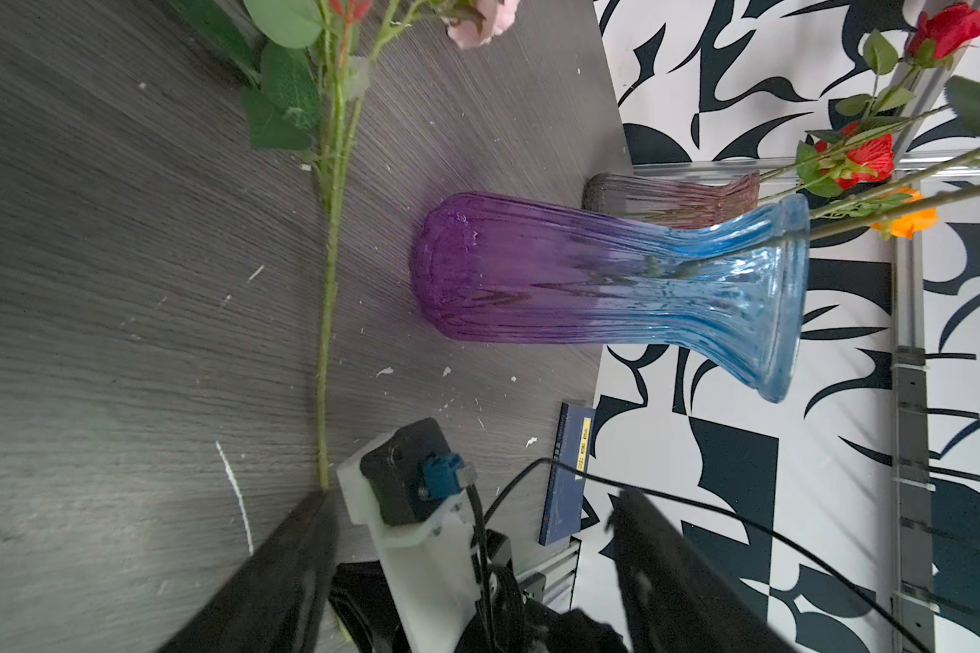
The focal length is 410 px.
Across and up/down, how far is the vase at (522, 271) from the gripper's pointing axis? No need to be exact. Right: 4cm / down: 2cm.
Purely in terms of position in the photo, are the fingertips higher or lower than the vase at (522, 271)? Lower.
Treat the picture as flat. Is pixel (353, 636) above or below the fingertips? Below.
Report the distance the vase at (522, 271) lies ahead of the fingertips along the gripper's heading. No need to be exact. 17cm.
